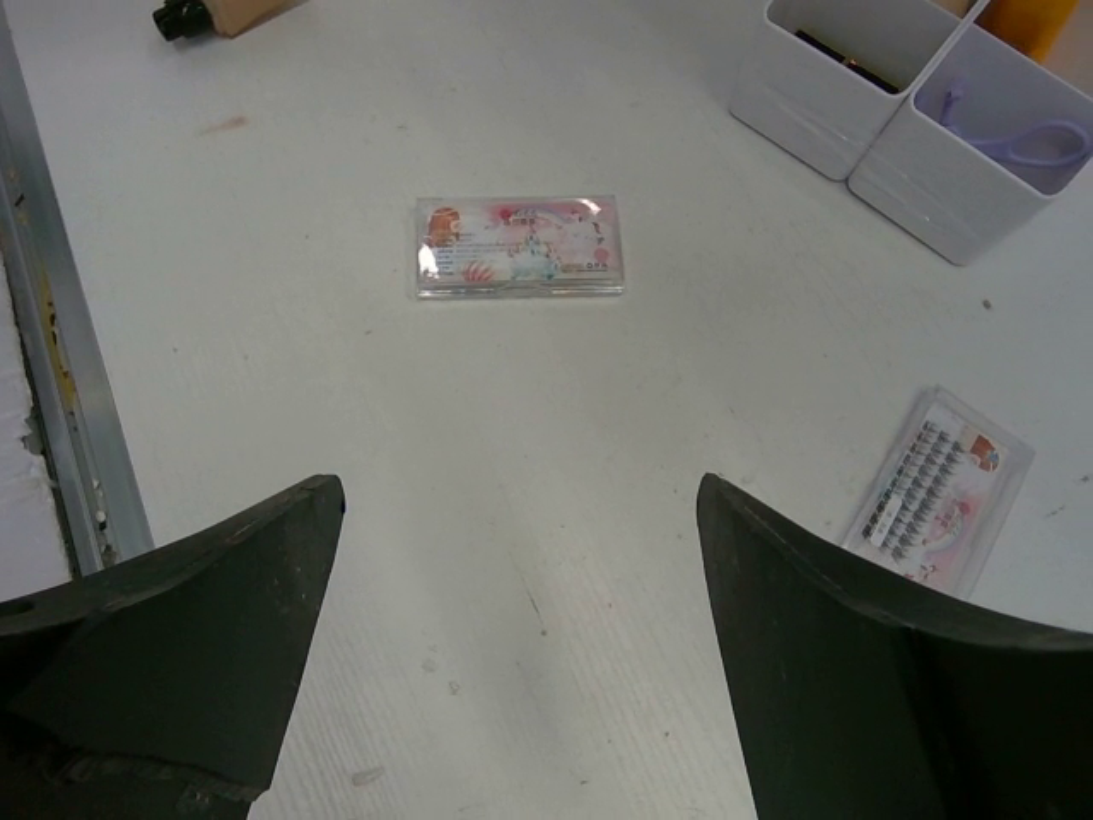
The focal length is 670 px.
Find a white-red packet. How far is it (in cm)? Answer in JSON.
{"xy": [943, 487], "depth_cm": 35.9}
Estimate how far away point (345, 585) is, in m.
0.322
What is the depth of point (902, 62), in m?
0.384
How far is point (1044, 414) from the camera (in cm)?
37.9
